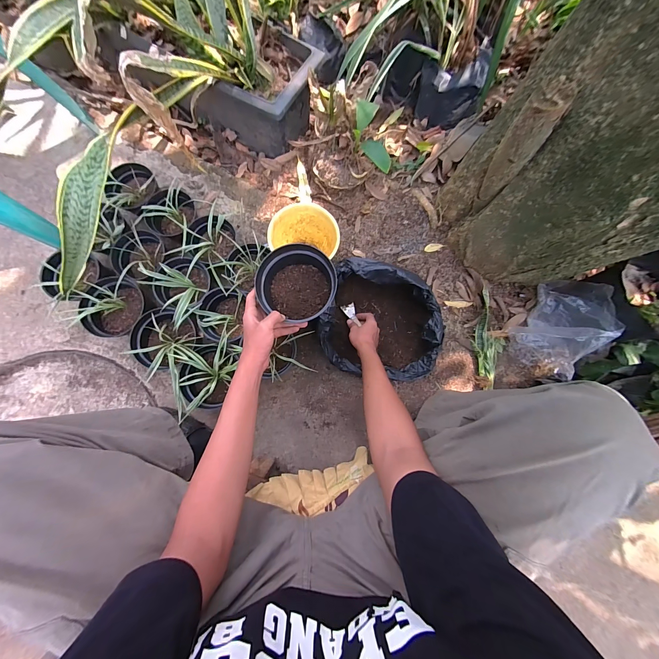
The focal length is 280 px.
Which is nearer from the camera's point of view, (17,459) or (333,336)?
(17,459)

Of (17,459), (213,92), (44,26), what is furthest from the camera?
(213,92)

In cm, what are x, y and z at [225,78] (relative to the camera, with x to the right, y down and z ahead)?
(-24.5, -59.3, 66.4)

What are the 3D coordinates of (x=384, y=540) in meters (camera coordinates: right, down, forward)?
(0.075, 0.290, 0.387)

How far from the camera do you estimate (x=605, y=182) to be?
0.447 metres

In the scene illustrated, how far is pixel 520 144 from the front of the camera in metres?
0.483

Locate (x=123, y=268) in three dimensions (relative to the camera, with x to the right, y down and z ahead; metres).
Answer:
(-0.515, -0.152, 0.702)

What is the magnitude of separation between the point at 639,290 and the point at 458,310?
383mm

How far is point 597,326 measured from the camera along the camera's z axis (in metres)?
0.656

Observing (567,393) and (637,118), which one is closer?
(567,393)

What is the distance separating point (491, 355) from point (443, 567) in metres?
0.637

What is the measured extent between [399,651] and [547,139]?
27.83 inches

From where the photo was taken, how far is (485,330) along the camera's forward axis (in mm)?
774

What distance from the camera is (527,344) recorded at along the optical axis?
0.758 metres

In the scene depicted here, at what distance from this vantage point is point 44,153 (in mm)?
845

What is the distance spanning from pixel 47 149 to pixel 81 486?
105.6 cm

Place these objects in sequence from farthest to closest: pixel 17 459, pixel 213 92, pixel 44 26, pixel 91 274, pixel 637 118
pixel 213 92 → pixel 91 274 → pixel 44 26 → pixel 637 118 → pixel 17 459

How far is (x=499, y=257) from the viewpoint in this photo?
0.688m

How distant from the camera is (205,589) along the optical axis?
0.323 m

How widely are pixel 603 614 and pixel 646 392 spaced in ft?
1.960

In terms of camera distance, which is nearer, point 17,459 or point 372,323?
point 17,459

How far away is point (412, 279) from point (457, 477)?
449mm

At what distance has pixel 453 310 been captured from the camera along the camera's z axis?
0.795m
